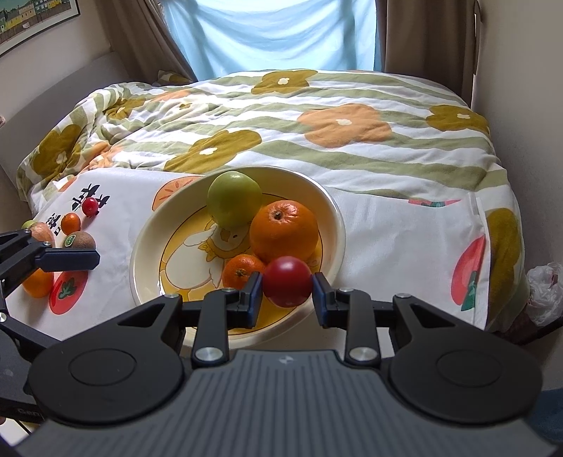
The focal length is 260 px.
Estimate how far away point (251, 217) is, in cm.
24.6
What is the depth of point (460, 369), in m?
0.043
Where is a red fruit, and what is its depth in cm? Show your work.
Pixel: (287, 285)
Edges: (287, 256), (287, 307)
Size in pixels = 307 - 256 = 51 px
Real size ~ 2.8 cm
Distance from the camera = focal length * real size / size in pixels = 260 * 2.8 / 51 = 14.3 cm
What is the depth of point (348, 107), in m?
0.794
